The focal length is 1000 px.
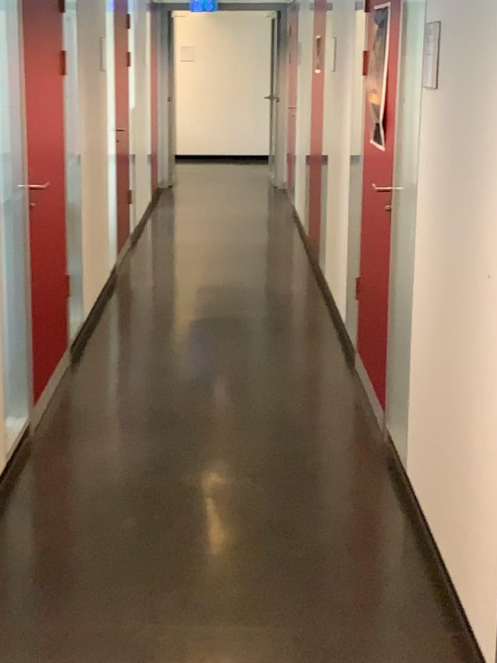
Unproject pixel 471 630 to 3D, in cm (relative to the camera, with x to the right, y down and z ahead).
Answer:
(58, 77, 275)

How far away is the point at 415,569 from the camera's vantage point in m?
3.28

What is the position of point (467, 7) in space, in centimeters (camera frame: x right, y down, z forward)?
(61, -90, 276)

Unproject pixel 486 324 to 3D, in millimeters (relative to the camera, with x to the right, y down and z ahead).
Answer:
(585, -21, 2525)

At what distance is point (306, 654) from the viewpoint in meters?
2.84

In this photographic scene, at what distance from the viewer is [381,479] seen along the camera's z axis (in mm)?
3902

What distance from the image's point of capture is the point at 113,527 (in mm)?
3509

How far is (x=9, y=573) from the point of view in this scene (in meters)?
3.18

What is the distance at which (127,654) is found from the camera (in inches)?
111

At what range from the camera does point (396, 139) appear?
383 centimetres

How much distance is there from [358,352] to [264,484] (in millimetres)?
1329

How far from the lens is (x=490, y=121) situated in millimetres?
2473

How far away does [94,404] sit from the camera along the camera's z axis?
468cm
